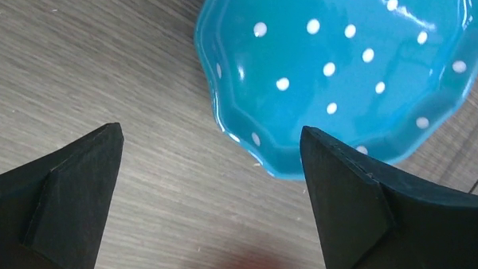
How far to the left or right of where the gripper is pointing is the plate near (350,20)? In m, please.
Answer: Something like 0.082 m right.
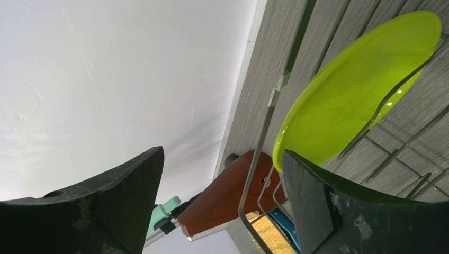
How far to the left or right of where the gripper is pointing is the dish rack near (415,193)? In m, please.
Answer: Something like 0.204 m right.
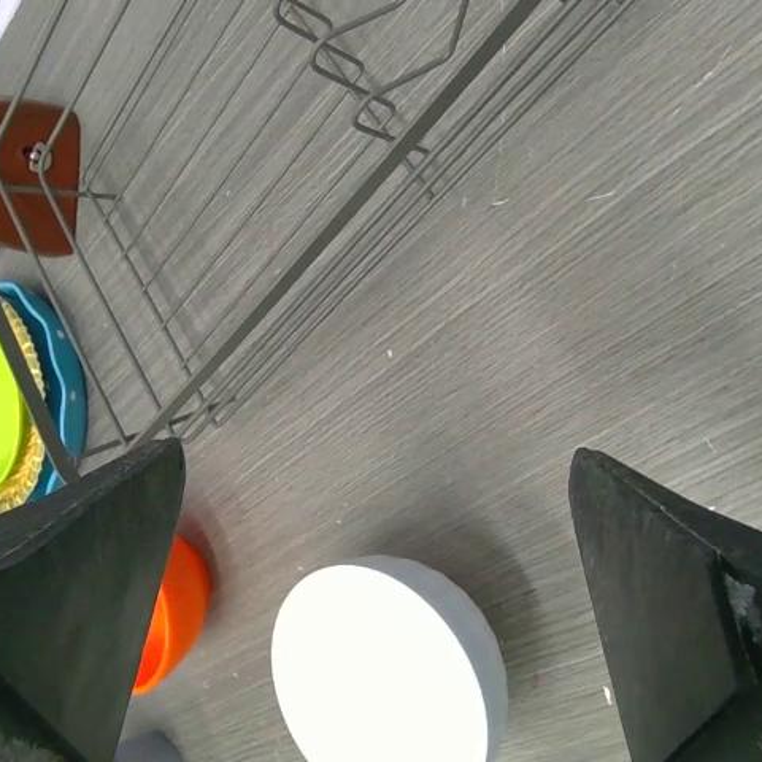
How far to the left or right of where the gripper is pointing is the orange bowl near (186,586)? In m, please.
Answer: Something like 0.120 m left.
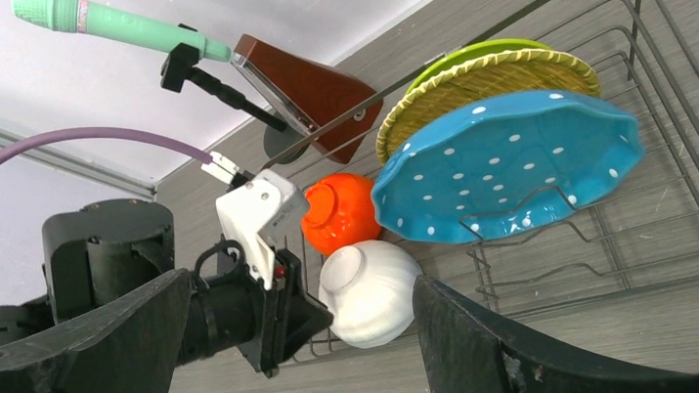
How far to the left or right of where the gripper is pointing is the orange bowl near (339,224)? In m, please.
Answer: Something like 0.041 m right.
